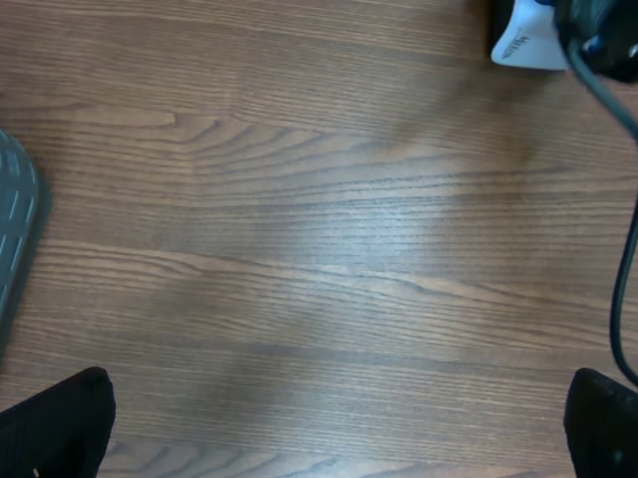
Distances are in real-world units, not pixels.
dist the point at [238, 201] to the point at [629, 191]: 14.7 in.
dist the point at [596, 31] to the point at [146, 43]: 13.9 in.
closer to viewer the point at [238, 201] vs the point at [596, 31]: The point at [596, 31].
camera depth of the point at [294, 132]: 15.5 in.
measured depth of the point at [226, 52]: 15.6 in.
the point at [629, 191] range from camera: 16.1 in.
